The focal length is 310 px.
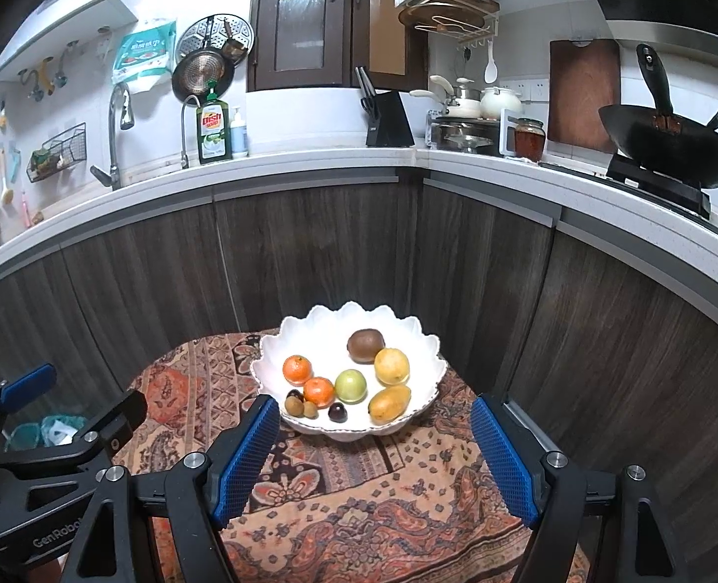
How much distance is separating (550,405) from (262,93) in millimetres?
1210

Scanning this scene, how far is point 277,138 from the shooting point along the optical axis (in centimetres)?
98.2

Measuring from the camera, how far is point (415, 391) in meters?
0.43

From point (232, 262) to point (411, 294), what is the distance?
0.45m

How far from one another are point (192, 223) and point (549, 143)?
41.37 inches

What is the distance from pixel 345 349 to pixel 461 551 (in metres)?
0.38

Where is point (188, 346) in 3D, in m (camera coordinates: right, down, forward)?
(-0.351, 0.107, 0.548)

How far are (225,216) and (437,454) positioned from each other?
556mm

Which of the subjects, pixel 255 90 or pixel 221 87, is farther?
pixel 255 90

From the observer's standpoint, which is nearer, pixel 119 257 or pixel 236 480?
pixel 236 480

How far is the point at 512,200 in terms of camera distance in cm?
40.2

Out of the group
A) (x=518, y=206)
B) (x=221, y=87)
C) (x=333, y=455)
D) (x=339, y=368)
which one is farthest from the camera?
(x=221, y=87)

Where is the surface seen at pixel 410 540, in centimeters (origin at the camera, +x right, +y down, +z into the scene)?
(5.1, 26.2, 24.1)

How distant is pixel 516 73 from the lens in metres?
0.81

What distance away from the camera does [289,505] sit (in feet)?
0.93

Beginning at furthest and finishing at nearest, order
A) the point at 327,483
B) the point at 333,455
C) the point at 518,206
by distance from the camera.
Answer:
the point at 518,206, the point at 333,455, the point at 327,483

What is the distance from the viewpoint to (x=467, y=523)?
24.4 centimetres

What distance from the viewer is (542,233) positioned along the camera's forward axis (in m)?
0.36

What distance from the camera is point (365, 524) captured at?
0.865 ft

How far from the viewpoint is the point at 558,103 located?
684mm

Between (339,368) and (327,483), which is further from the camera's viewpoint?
(339,368)

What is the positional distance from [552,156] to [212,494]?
1101 millimetres

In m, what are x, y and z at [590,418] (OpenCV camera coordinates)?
(0.319, 0.169, 0.304)
